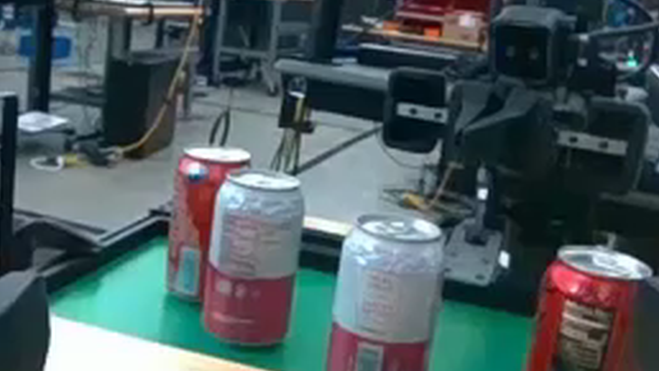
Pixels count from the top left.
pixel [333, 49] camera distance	51.1 in
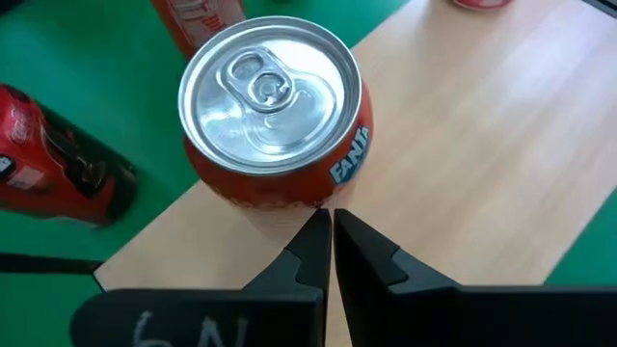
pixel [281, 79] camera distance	3.9 in
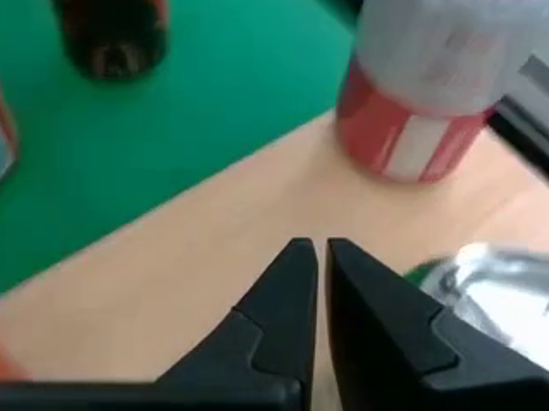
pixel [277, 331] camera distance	2.7 in
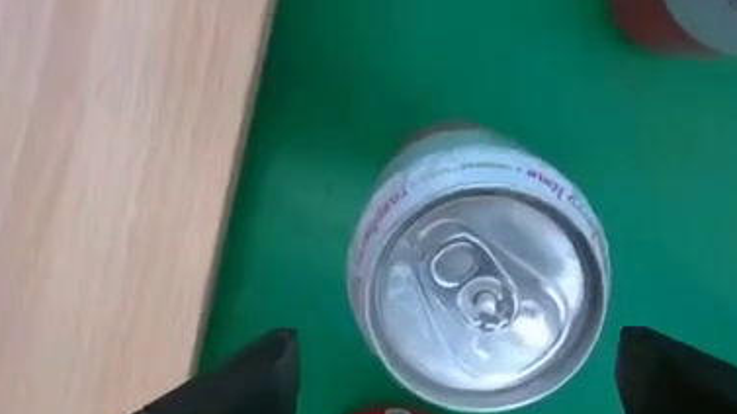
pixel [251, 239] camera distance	10.6 in
